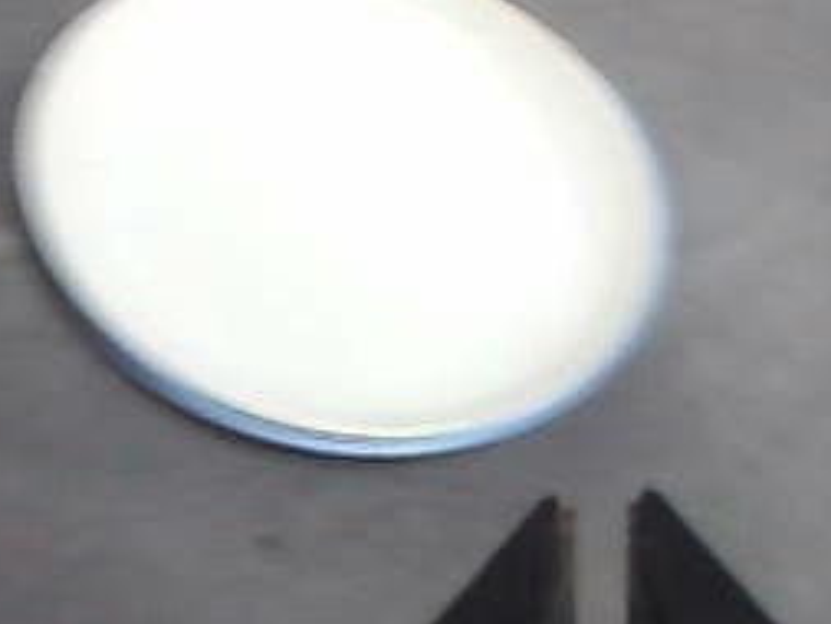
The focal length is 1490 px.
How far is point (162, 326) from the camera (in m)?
0.466
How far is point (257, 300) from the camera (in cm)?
47.9
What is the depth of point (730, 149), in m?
0.573
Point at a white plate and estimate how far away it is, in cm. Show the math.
Location: (333, 195)
Opposite edges: (17, 120), (660, 281)
Span in pixels = sqrt((660 - 17)^2 + (281 - 120)^2) = 663 px
True span ≈ 22.4 cm
Distance = focal length * true span / span in pixels = 1490 * 22.4 / 663 = 50.3 cm
